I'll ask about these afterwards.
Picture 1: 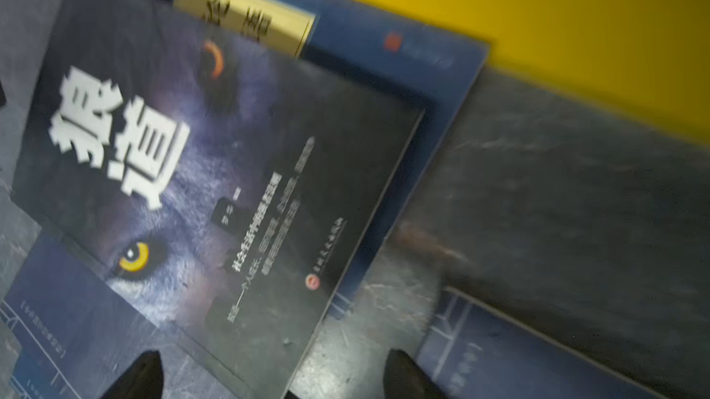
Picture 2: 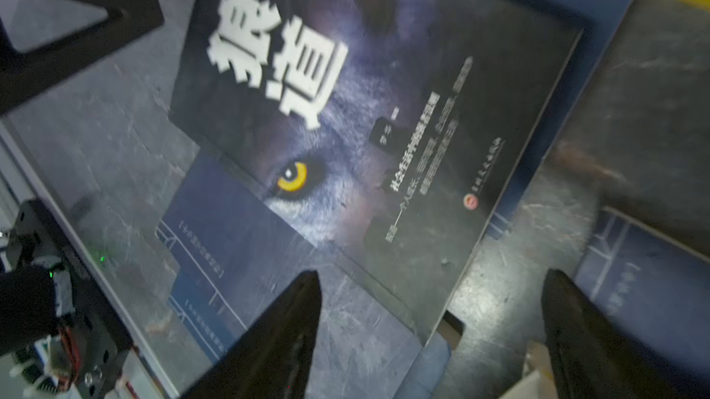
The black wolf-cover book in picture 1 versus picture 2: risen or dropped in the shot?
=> dropped
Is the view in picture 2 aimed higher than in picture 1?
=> no
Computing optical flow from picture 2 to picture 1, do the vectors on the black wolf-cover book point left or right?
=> left
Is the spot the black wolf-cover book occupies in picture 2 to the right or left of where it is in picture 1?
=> right
